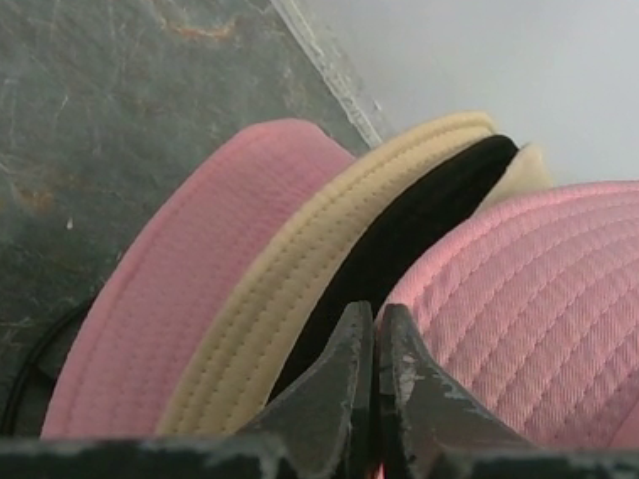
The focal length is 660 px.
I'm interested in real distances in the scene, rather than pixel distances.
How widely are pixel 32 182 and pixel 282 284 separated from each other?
17.9 centimetres

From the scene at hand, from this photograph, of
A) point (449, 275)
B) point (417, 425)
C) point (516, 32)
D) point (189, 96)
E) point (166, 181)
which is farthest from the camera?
point (516, 32)

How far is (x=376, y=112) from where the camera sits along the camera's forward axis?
62.6 cm

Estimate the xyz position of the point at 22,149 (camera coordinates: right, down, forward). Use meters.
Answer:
(-0.132, -0.041, 0.308)

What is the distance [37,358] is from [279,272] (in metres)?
0.168

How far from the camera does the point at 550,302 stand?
0.175 m

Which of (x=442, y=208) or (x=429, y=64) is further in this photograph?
(x=429, y=64)

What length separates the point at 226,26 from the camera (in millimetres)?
464

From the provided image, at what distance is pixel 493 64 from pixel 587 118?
0.116 meters

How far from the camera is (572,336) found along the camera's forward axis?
0.173 metres

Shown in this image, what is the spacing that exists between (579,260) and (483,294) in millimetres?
37

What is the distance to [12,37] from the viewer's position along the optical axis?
312 mm

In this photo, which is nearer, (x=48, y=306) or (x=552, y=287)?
(x=552, y=287)

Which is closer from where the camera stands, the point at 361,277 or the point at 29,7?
the point at 361,277

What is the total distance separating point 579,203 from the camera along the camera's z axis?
19.2cm

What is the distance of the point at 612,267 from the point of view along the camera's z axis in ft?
0.608

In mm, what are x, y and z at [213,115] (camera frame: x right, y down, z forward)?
(-68, -81, 436)

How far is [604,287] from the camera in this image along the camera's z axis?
18.1cm

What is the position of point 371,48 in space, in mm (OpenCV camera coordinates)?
(45, -164, 562)

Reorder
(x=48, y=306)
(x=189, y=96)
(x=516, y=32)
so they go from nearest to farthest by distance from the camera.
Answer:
1. (x=48, y=306)
2. (x=189, y=96)
3. (x=516, y=32)

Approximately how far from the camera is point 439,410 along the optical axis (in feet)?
0.280

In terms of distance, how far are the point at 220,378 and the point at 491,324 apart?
2.81 inches
